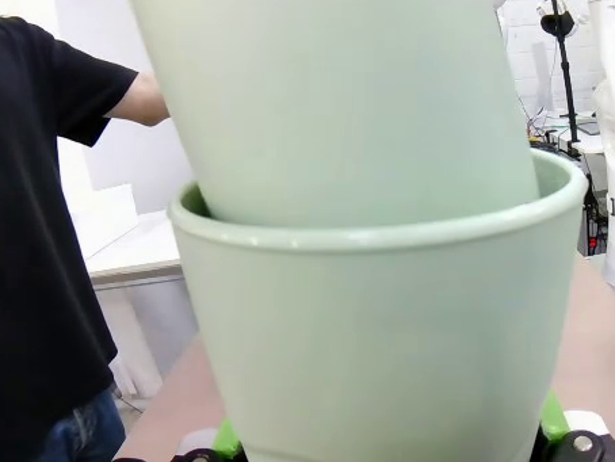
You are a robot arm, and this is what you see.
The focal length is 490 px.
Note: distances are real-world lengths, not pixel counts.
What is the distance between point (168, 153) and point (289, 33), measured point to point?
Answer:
2675 mm
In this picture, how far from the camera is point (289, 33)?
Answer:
59 mm
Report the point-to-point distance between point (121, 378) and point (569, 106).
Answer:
2546 mm
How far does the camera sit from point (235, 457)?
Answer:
103 mm
